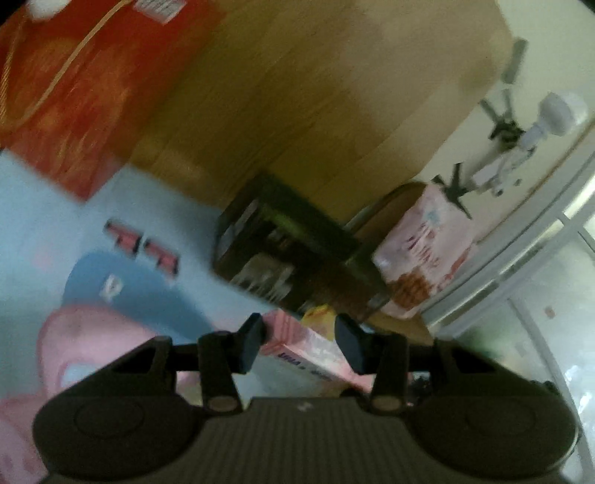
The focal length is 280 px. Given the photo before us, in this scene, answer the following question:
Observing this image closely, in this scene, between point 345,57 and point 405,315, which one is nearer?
point 345,57

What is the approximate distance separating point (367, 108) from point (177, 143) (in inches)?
9.50

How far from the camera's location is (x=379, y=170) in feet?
1.287

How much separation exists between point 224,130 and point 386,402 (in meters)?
0.324

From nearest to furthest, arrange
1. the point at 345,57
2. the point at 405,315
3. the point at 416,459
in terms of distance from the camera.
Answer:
the point at 416,459, the point at 345,57, the point at 405,315

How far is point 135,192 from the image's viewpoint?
0.248 m

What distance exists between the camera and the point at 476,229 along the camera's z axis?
61.7cm

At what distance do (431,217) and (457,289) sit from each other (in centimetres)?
39.9

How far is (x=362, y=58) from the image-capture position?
26.5cm

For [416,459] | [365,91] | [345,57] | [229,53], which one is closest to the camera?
[416,459]

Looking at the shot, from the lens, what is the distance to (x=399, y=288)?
47.4cm

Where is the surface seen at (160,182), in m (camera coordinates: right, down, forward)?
(-0.172, -0.088, 0.292)

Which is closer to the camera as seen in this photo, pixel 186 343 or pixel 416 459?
pixel 416 459

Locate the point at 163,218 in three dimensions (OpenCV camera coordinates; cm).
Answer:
(-14.4, -3.8, 25.6)

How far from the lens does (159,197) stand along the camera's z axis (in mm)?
273

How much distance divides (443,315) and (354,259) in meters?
0.493

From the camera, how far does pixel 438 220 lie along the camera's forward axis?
1.430 feet

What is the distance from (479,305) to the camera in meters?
0.623

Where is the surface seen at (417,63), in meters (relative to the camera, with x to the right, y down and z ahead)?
(0.148, -0.252, 0.276)

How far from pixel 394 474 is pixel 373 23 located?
1.236 ft

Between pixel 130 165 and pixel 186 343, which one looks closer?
pixel 186 343

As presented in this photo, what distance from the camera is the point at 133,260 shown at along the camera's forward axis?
196mm

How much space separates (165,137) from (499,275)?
32.55 inches
